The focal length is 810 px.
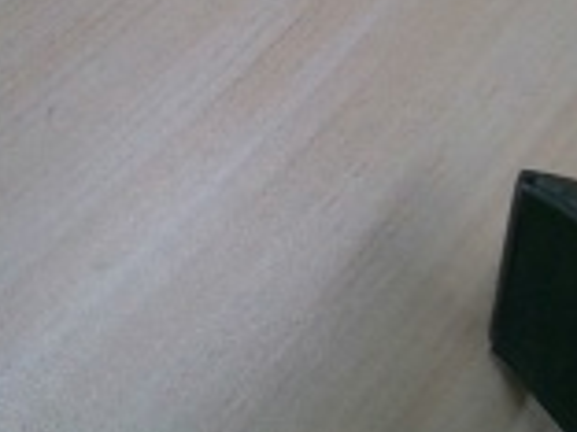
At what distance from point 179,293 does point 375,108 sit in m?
0.044

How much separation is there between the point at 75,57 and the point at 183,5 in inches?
0.81

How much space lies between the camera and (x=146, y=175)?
11.8cm

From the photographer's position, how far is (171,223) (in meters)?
0.116

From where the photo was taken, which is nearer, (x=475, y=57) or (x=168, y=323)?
(x=168, y=323)

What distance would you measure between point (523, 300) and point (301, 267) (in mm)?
31

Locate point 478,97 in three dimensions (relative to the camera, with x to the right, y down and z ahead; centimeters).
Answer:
(2.9, -1.9, 13.7)

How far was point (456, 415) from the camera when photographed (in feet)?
0.378

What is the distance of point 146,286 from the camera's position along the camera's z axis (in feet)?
0.366

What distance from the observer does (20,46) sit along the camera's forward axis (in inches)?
4.79

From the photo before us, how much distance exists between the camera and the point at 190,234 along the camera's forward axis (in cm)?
11.6

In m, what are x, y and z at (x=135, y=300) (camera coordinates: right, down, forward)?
(-0.021, 0.012, 0.110)

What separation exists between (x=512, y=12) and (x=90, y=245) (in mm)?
81

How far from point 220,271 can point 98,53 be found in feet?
0.132

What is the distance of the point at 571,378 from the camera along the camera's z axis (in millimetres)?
92

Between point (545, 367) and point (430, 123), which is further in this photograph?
point (430, 123)

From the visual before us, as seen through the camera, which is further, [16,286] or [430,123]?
[430,123]

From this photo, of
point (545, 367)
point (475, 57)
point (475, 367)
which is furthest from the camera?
point (475, 57)

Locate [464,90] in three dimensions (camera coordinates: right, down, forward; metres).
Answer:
(0.027, -0.020, 0.137)

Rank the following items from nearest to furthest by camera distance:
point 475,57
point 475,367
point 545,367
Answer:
1. point 545,367
2. point 475,367
3. point 475,57

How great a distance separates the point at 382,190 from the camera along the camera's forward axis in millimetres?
126

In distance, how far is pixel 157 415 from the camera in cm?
10.5
